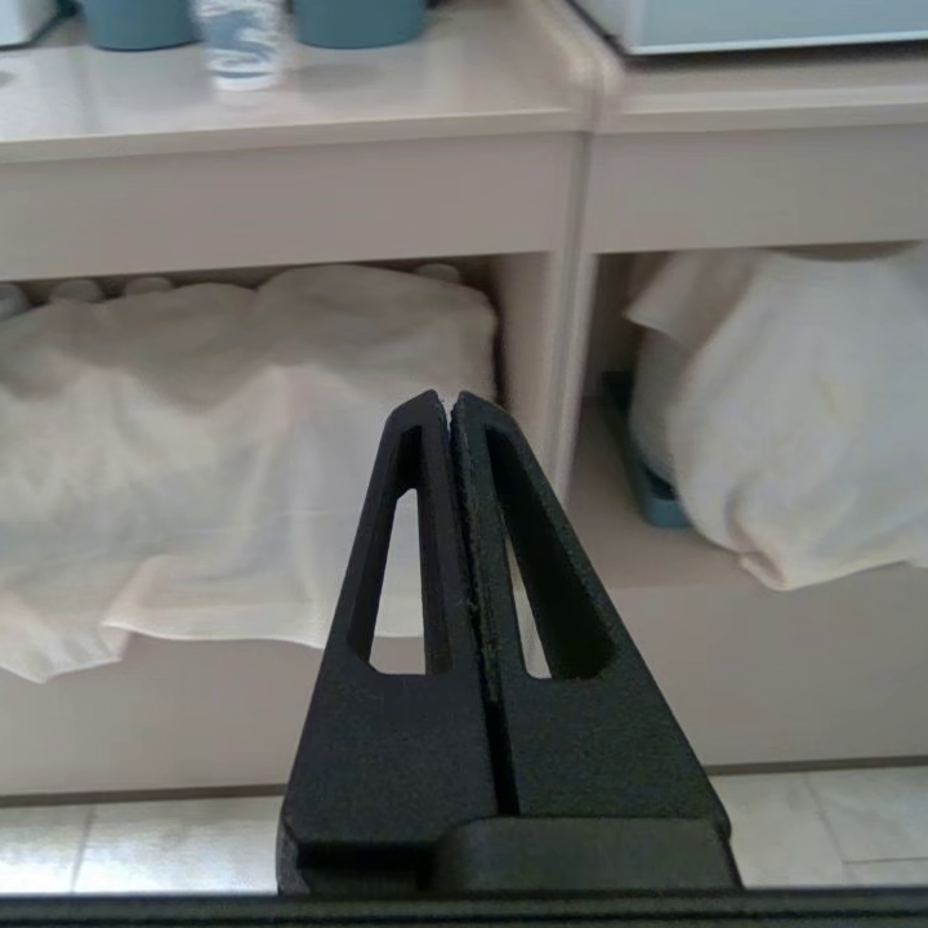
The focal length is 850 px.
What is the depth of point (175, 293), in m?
0.936
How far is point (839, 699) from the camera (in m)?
1.015
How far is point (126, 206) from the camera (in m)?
0.598
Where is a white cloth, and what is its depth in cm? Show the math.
Position in the image: (110, 453)
Opposite edges: (154, 293), (195, 639)
Apparent span = √((195 − 154)² + (639 − 293)²) = 348 px
Real span ≈ 37.7 cm
Distance = focal length × real span / apparent span = 850 × 37.7 / 348 = 92.1 cm
